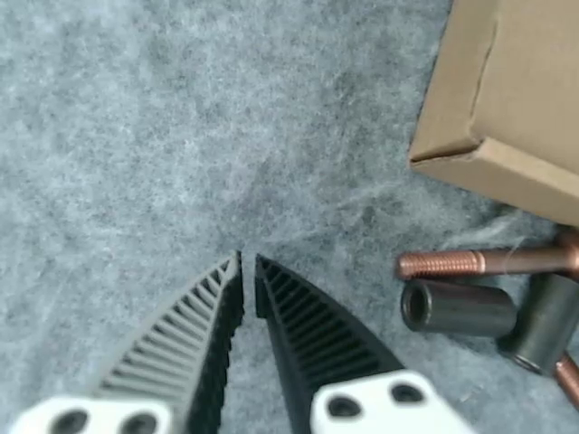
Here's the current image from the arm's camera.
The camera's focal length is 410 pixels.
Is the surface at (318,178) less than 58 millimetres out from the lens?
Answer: no
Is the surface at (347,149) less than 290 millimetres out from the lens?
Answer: yes
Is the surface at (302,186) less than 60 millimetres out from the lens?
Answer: no
